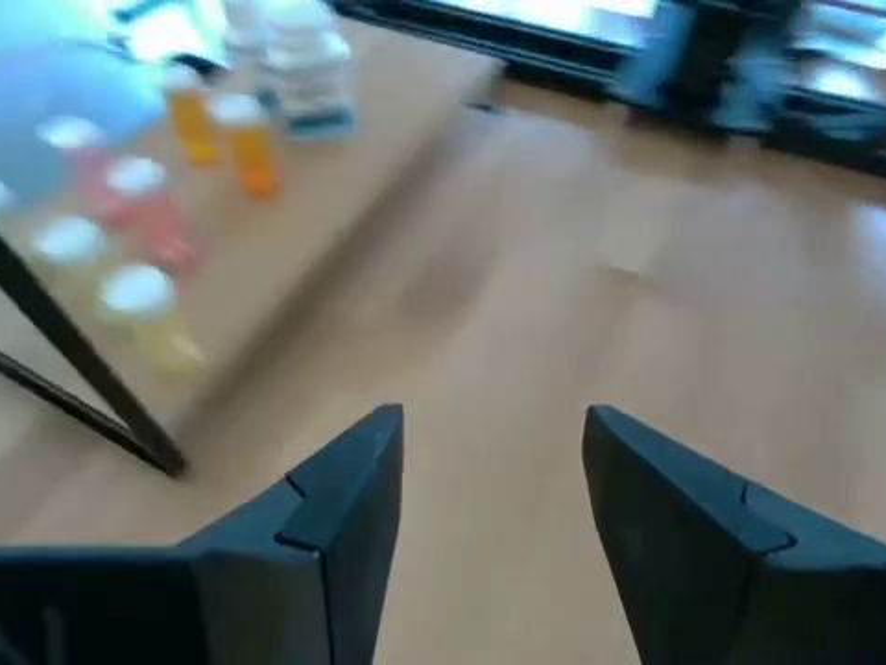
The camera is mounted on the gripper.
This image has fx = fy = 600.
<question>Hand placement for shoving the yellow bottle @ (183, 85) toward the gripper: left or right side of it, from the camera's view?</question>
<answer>left</answer>
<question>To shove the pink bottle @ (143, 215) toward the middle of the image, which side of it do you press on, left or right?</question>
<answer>left</answer>
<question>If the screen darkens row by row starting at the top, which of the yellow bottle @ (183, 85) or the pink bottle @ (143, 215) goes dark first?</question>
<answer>the yellow bottle</answer>
